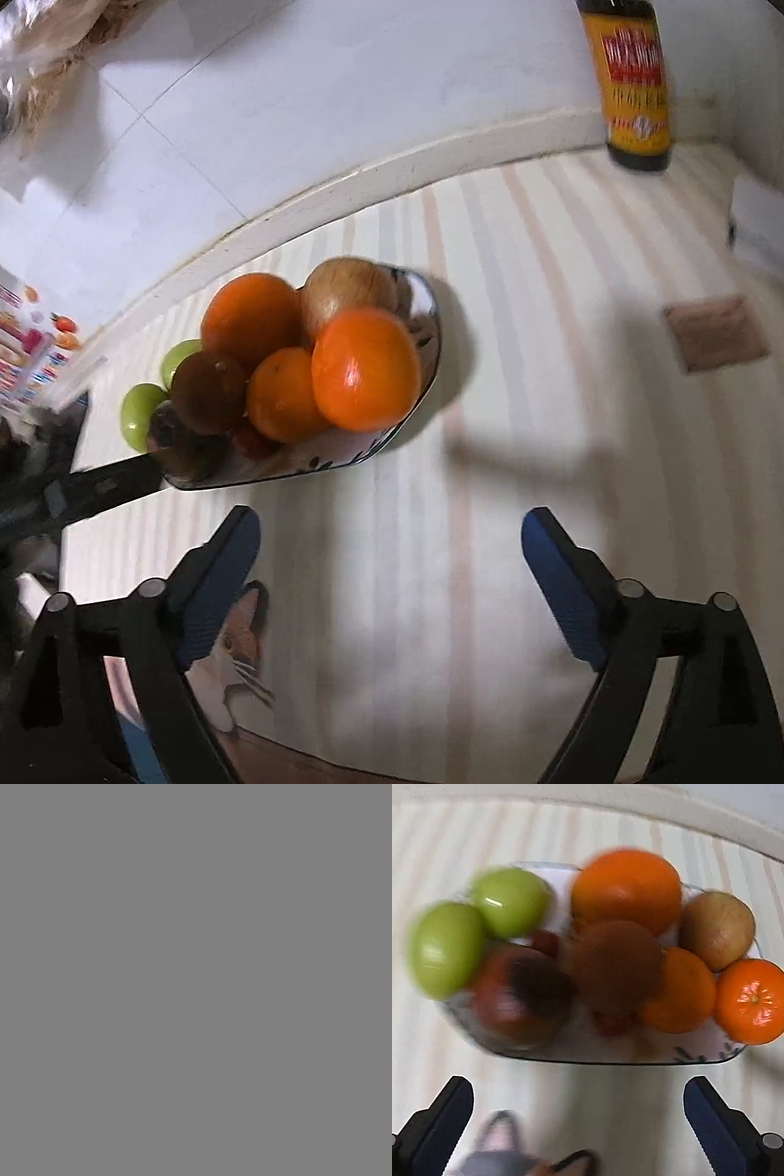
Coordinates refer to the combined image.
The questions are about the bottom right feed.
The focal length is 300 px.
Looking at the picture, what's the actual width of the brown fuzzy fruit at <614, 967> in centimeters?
5.5 cm

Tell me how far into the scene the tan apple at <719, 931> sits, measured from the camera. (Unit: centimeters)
19.9 cm

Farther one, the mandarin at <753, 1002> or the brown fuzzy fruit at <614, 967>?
the mandarin

